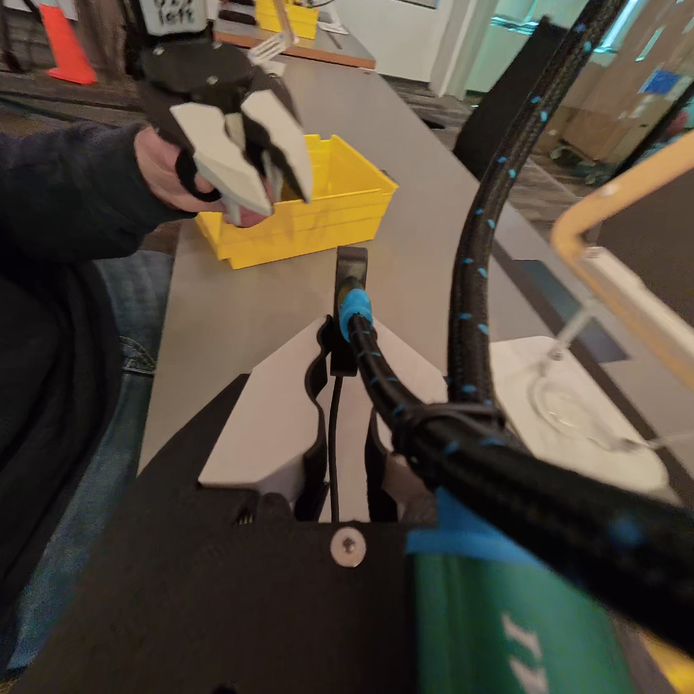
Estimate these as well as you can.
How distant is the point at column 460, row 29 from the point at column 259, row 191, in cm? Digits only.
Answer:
556.2
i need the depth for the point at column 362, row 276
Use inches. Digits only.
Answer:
4.9
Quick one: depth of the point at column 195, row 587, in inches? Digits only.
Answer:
1.8
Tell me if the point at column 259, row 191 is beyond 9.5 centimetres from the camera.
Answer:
Yep.
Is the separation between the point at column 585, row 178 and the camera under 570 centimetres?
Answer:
Yep.
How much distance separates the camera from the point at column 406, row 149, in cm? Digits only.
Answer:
89.0
